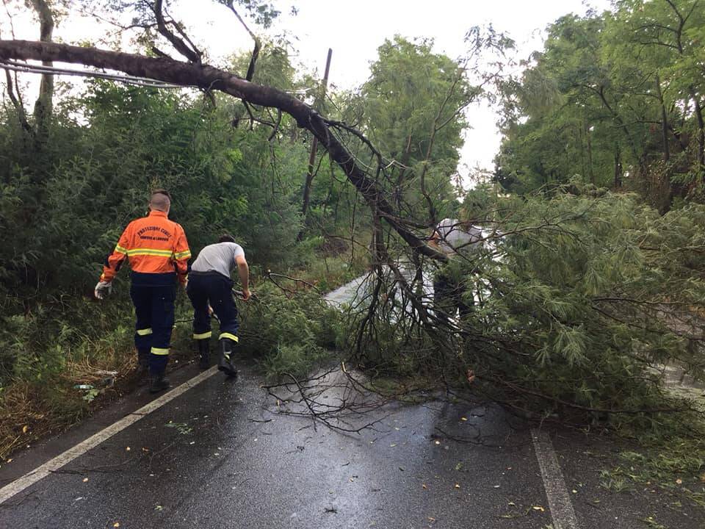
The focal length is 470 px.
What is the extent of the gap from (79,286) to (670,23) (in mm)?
15202

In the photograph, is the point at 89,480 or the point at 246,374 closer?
the point at 89,480

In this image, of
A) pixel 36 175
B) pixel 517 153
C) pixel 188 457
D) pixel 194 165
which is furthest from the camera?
pixel 517 153

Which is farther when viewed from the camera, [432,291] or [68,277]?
[68,277]

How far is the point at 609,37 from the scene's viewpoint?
533 inches

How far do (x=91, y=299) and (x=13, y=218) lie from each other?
134 cm

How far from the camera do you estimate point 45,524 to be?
2.66m

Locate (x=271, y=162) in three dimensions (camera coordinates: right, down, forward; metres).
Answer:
(-1.33, -1.67, 7.70)

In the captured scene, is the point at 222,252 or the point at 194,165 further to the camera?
the point at 194,165

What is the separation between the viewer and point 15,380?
447 centimetres

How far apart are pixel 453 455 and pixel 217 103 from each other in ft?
21.6

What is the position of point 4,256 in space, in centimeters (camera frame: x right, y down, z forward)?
(-415, -9, 559)

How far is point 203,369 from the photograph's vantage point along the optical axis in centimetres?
544

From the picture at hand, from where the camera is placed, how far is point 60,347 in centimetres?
507

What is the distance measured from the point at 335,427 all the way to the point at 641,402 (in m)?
2.63

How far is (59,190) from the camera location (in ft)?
19.3

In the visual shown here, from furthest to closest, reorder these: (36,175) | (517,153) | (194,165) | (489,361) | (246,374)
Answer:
(517,153), (194,165), (36,175), (246,374), (489,361)

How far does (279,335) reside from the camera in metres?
5.84

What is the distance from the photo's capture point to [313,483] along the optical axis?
3.15 meters

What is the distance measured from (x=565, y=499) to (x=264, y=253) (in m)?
8.77

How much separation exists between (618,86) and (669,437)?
14.8 meters

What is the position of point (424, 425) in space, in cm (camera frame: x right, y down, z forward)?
(63, 140, 409)

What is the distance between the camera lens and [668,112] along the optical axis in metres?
15.1
